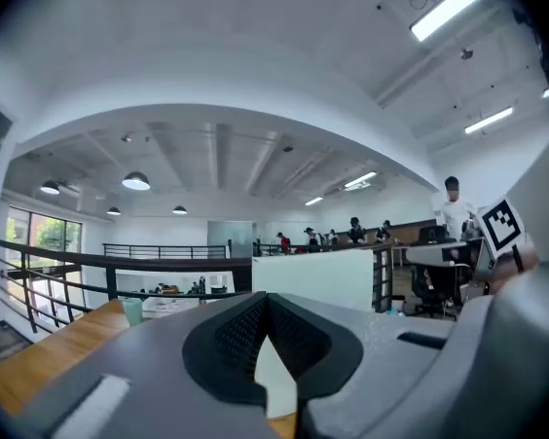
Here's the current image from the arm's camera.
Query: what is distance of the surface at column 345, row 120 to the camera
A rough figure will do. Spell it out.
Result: One hundred fifty-two centimetres
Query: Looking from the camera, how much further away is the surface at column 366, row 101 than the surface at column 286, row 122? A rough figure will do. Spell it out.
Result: Seventy-seven centimetres
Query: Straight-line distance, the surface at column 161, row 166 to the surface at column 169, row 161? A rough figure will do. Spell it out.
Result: Fifty-nine centimetres
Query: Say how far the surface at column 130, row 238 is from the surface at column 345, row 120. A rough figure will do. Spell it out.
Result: Eight hundred twenty-nine centimetres
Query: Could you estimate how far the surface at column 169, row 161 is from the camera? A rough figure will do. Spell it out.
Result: Three hundred eighty centimetres
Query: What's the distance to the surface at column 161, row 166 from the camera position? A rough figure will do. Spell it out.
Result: Four hundred two centimetres
